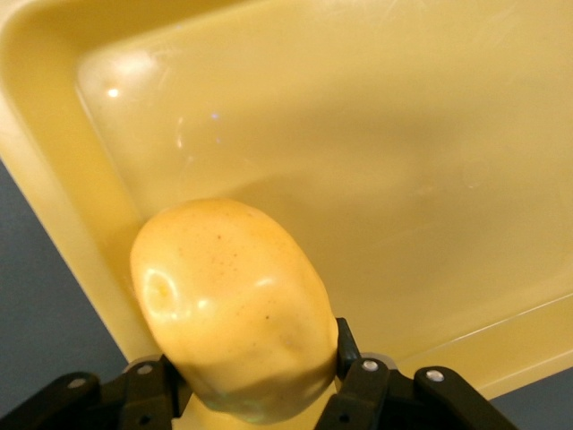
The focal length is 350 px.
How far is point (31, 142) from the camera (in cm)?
12.6
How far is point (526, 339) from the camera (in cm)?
21.1
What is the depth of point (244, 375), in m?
0.107
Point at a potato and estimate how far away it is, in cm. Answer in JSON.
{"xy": [228, 305], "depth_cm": 10.4}
